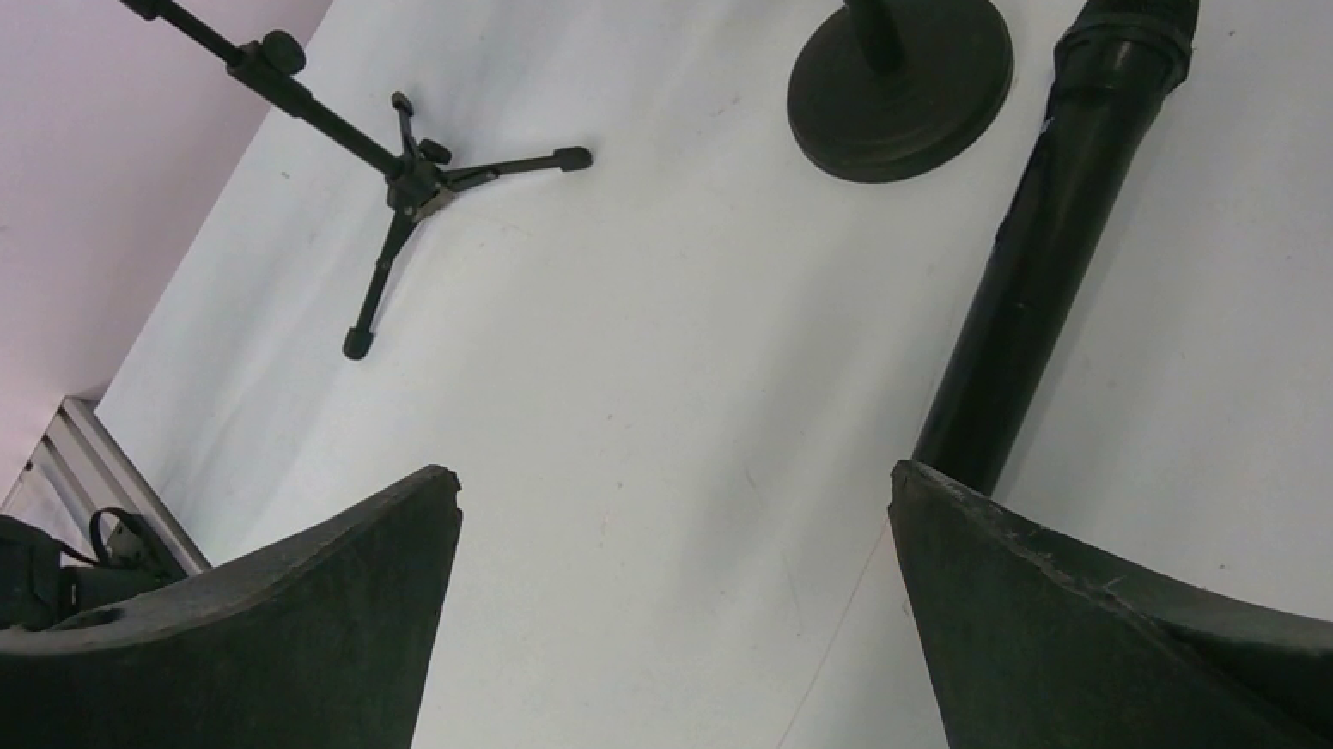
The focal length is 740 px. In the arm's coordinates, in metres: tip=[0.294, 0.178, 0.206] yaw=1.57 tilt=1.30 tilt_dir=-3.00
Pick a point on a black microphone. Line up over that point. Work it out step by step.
Black microphone: at (1122, 54)
Where the gripper would land: (889, 586)
Error right in the picture ≈ 0.121 m
Error up in the picture ≈ 0.187 m
Picture right, in the arm's axes = (cos(yaw), sin(yaw)) = (cos(1.57), sin(1.57)) = (0.001, 1.000)
Picture up, in the arm's axes = (-sin(yaw), cos(yaw)) = (-1.000, 0.001)
Move = error right * picture right + error up * picture up = 0.121 * (0.001, 1.000) + 0.187 * (-1.000, 0.001) = (-0.187, 0.121) m
Target = tip + move = (0.294, 0.178) + (-0.187, 0.121) = (0.107, 0.299) m
Distance to move = sqrt((-0.187)^2 + 0.121^2) = 0.223 m
Lined up before moving (within 0.02 m)? 0.223 >= 0.02, so no
